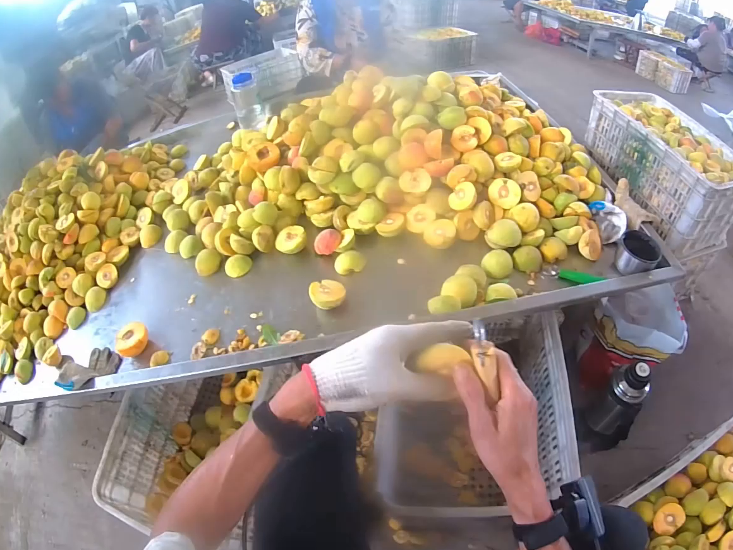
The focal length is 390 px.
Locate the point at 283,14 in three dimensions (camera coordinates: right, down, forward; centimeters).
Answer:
(-101.7, -283.4, 348.4)

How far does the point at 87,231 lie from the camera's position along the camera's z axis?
86.1 cm

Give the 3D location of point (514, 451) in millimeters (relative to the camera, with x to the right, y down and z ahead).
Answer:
(132, 162, 311)

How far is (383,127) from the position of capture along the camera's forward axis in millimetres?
839

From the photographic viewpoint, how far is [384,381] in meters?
0.336

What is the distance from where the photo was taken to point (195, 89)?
312.4cm

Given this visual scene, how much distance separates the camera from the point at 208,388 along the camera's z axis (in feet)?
3.409

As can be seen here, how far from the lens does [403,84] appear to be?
0.817 meters

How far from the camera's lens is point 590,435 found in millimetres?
789

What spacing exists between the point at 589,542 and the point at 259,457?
1.124ft

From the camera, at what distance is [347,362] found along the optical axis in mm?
340

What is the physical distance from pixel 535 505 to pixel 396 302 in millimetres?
442

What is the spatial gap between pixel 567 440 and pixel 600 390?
0.254 meters

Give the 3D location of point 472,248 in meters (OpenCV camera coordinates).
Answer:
(0.214, -0.055, 0.769)

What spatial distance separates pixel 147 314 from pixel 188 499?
21.68 inches

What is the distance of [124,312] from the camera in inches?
30.06
